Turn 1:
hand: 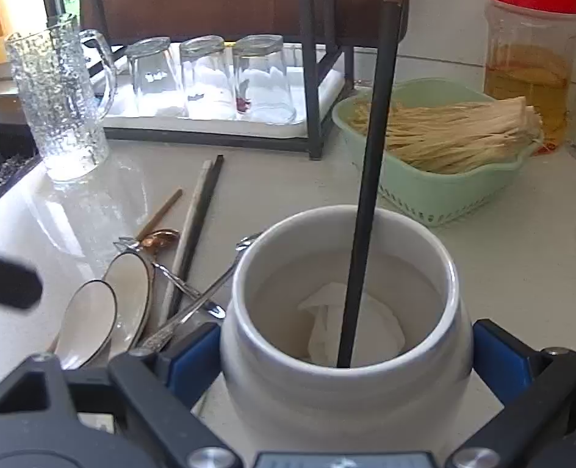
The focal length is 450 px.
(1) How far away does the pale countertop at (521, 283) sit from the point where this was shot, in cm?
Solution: 26.8 centimetres
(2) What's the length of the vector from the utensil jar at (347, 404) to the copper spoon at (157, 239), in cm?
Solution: 26.7 centimetres
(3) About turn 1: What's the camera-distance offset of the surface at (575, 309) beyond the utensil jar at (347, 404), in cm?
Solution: 15.1 centimetres
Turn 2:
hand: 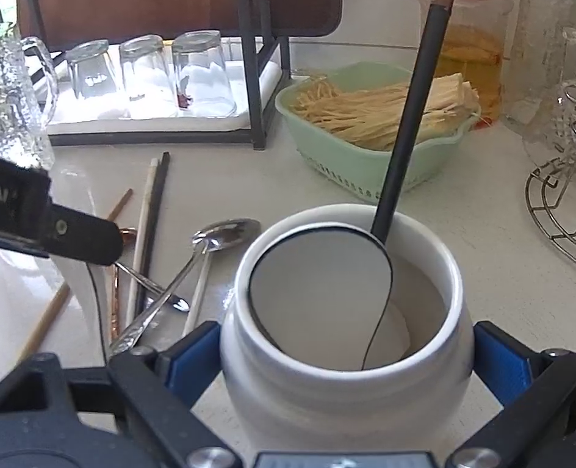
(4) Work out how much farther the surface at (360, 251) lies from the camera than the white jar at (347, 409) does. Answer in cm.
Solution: 3.2 centimetres
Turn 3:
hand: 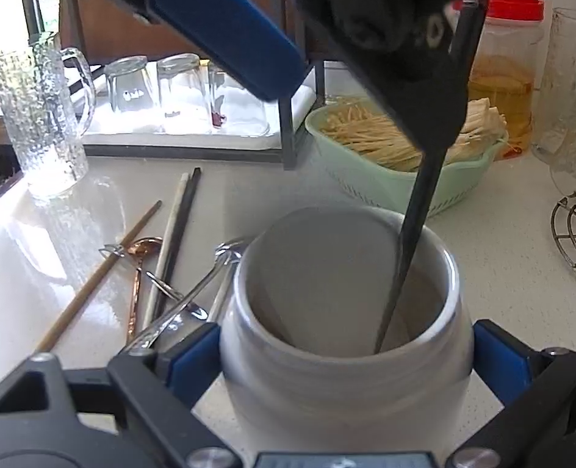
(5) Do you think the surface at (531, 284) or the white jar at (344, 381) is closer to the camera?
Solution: The white jar at (344, 381)
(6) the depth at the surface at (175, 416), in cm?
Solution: 6.8 centimetres
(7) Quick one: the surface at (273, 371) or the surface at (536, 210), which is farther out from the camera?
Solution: The surface at (536, 210)
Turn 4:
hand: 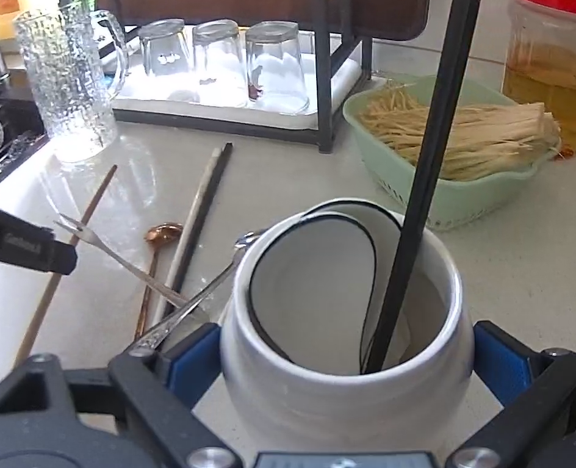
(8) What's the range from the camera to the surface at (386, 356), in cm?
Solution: 13.5 centimetres
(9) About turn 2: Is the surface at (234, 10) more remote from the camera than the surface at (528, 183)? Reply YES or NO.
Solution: YES
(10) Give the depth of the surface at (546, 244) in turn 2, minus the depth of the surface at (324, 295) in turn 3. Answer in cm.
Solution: 14.9 centimetres
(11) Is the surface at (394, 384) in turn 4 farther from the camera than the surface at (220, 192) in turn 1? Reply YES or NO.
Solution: NO
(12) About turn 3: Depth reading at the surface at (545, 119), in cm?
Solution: 39.3 centimetres
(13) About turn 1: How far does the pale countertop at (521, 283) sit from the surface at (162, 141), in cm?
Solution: 36.3 centimetres
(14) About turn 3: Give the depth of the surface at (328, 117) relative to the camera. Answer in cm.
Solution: 36.8 centimetres
